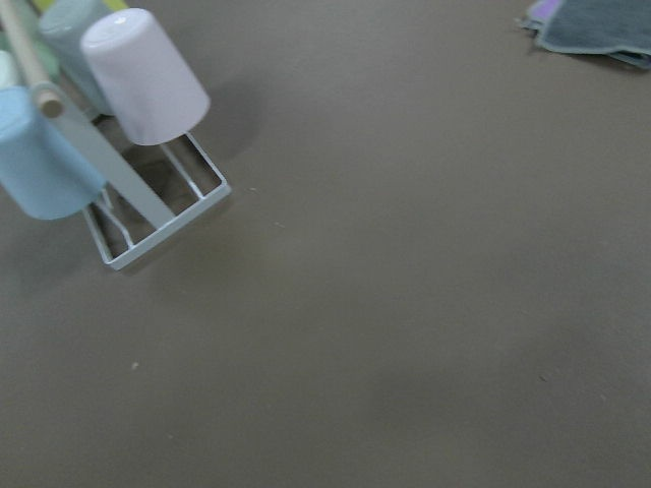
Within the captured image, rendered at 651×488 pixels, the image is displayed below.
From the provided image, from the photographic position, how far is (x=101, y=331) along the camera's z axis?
1.351 ft

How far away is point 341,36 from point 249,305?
326 millimetres

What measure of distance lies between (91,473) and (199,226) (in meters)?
0.217

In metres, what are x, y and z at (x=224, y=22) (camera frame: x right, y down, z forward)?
(-0.130, -0.279, 0.597)

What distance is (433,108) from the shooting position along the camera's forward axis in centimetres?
44.3

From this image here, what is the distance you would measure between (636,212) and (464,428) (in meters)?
0.204

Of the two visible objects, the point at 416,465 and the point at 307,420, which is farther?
the point at 307,420

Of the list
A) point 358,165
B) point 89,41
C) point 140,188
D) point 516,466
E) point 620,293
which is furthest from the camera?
point 358,165

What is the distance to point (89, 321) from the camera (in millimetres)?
420

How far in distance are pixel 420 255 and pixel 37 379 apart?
343 mm

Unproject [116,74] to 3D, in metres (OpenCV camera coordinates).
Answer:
(-0.158, -0.126, 0.354)

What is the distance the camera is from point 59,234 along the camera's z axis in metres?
0.481

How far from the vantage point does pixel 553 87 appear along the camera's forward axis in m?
0.421

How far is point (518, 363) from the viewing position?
1.041ft

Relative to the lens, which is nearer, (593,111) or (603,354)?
(603,354)

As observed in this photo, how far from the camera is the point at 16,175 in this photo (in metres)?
0.337

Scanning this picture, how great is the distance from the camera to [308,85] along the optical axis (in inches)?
19.73

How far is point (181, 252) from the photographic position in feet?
1.421

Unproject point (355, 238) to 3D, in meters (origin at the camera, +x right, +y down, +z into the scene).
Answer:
(0.024, -0.003, 0.396)

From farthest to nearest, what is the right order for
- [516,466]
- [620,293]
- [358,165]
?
[358,165] → [620,293] → [516,466]

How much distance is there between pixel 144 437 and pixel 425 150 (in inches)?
12.97

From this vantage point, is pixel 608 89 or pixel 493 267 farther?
pixel 608 89

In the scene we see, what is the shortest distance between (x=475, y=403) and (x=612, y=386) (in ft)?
0.280
